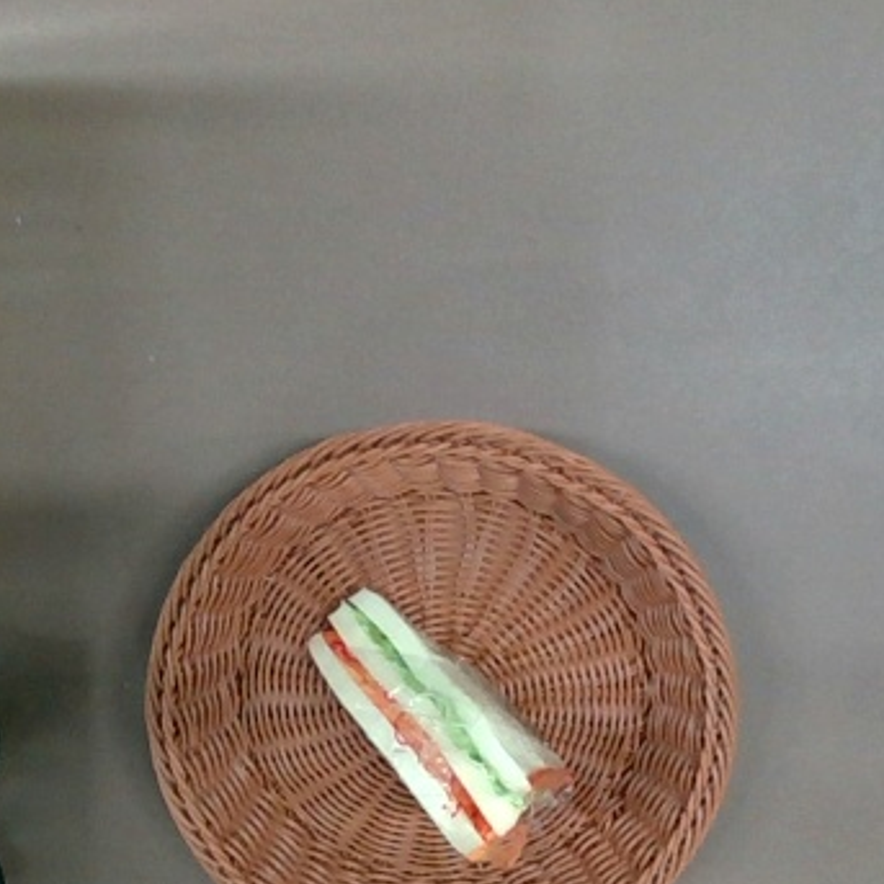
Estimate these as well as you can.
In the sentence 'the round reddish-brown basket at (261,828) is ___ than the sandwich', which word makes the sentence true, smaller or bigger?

Bigger.

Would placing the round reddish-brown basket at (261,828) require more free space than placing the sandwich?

Yes.

